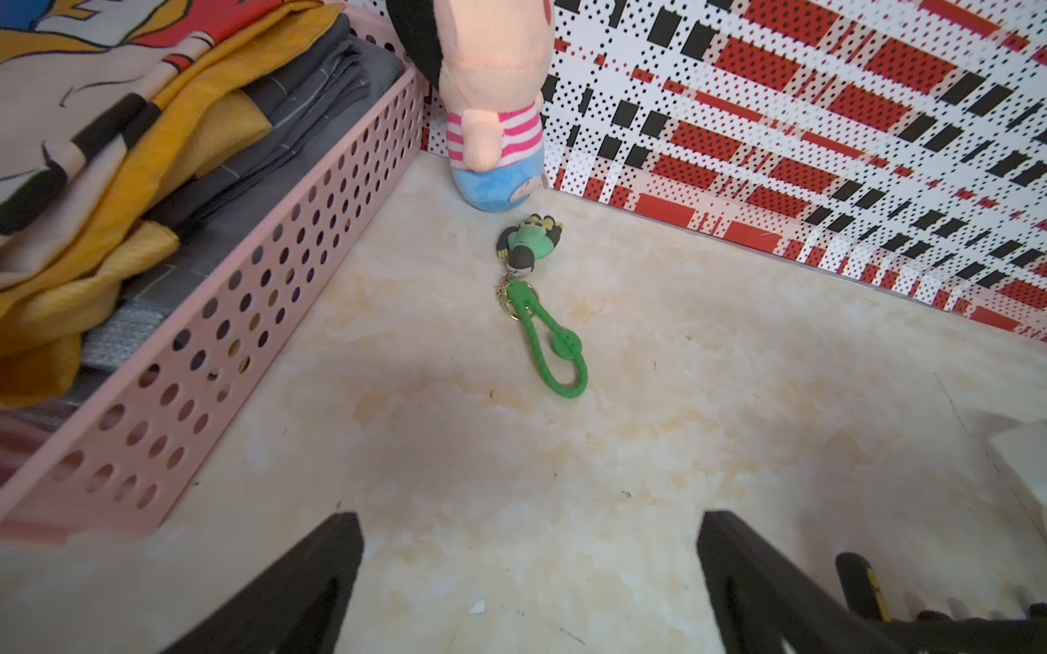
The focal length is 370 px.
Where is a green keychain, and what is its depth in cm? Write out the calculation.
Position in the image: (529, 241)
Edges: (523, 221), (552, 390)
Size in pixels = sqrt((552 - 523)^2 + (390 - 221)^2) = 171 px
Physical size ≈ 12.9 cm
Depth = focal length * physical size / size in pixels = 370 * 12.9 / 171 = 27.9 cm
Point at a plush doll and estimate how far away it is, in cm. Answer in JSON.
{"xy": [477, 46], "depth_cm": 21.1}
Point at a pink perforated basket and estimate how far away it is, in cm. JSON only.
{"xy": [100, 475], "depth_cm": 12.2}
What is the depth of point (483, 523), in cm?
19.6
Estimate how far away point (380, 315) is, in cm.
24.4
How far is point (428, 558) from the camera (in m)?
0.181
